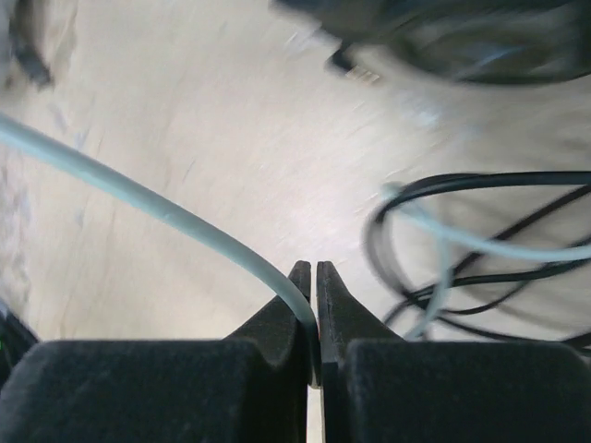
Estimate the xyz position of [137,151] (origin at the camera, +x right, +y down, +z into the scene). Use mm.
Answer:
(-122, -54, 319)

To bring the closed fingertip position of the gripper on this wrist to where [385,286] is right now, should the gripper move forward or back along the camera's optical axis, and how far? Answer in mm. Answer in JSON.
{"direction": "forward", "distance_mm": 62}

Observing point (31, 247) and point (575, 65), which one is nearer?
point (575, 65)

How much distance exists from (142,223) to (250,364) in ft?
1.032

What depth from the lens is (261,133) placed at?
246 millimetres

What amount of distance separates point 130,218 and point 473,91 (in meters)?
0.274

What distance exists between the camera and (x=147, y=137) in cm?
30.9

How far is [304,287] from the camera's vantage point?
0.112m

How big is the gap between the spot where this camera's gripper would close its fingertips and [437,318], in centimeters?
8.5

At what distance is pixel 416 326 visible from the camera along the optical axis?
20.3 cm

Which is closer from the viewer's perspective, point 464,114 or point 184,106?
point 464,114

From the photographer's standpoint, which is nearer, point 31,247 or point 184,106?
point 184,106

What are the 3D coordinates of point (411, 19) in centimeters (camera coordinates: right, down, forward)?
(3.3, -5.7, 11.2)

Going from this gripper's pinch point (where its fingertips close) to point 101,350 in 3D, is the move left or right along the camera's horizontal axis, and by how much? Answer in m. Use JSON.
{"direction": "left", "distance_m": 0.024}

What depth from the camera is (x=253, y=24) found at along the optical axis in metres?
0.239

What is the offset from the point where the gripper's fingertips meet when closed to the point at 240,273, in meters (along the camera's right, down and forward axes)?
(-0.044, 0.017, 0.122)

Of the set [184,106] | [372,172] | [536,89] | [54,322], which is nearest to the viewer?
[536,89]

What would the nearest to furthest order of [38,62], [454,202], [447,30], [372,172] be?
[447,30] → [454,202] → [372,172] → [38,62]

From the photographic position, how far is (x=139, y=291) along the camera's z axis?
1.120 feet

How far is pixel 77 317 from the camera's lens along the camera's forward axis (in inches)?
16.20

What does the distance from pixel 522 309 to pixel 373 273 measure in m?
0.073

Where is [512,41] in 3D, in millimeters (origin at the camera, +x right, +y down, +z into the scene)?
(62, -51, 110)

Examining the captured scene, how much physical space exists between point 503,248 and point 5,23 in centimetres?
43.5

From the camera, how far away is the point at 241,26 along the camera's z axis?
0.804 ft

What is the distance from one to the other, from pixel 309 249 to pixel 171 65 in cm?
16.4

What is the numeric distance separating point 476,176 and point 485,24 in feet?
0.277

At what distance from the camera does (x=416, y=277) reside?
20.1 cm
